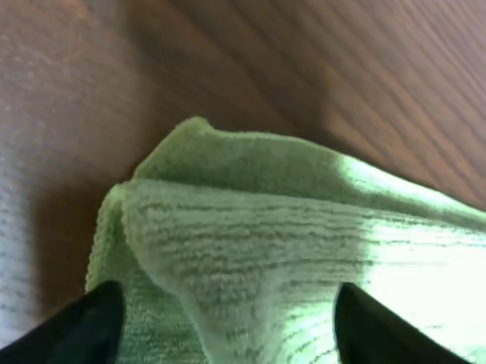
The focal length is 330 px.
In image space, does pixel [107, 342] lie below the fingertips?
yes
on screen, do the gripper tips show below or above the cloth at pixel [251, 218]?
below
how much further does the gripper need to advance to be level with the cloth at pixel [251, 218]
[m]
0.025 m
